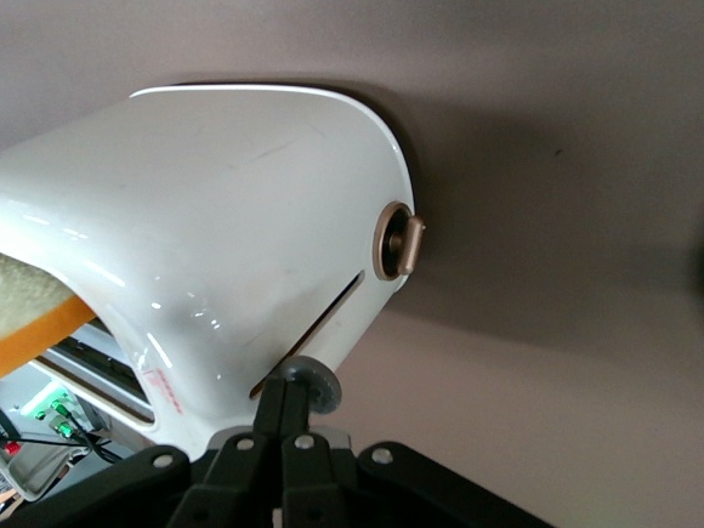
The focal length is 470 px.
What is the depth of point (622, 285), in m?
0.226
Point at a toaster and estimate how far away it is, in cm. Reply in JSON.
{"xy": [196, 250], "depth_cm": 15.5}
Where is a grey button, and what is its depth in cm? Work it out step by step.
Position in the image: (313, 384)
Edge pixels: (286, 361), (338, 405)
Apparent size = √((338 − 286)² + (405 − 361)²) = 68 px
True size ≈ 2.3 cm
Depth = focal length × true size / apparent size = 470 × 2.3 / 68 = 15.9 cm
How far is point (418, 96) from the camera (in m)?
0.233
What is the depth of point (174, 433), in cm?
19.1
